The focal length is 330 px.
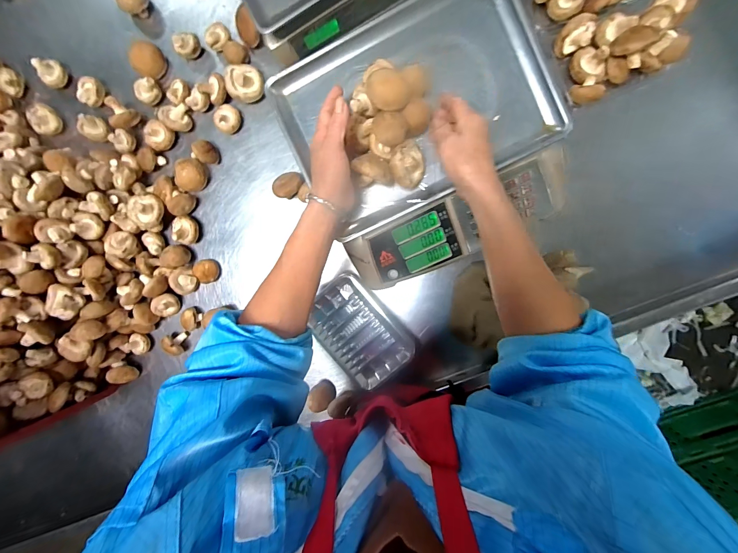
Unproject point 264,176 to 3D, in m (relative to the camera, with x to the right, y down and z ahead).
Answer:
(-0.188, -0.181, 0.588)

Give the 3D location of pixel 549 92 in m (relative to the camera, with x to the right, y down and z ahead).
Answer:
(0.227, -0.231, 0.410)

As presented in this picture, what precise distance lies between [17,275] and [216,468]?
1.848 ft

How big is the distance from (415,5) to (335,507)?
55.6 centimetres

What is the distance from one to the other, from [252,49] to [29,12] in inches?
16.30

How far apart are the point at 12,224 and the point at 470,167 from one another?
27.31 inches

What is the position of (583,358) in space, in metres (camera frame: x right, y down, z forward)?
(0.191, 0.073, 0.291)

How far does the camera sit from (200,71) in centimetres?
57.4

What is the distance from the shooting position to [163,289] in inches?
22.82

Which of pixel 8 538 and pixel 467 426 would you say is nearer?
pixel 467 426

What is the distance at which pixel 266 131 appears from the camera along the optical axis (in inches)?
22.68

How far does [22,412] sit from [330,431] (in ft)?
1.85

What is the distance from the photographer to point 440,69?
1.347 ft

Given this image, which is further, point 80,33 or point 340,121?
point 80,33

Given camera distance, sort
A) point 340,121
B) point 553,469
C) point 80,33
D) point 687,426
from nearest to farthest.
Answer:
point 553,469 < point 340,121 < point 80,33 < point 687,426

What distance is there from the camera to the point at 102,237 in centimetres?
57.8

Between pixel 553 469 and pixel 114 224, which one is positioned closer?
pixel 553 469

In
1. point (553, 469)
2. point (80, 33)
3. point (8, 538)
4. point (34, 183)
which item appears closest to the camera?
point (553, 469)

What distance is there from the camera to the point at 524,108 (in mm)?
424

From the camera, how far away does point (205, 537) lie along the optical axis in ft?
0.64

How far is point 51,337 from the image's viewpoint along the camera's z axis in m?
0.55

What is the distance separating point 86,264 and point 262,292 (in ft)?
1.39

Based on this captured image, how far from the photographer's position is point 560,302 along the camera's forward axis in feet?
1.10
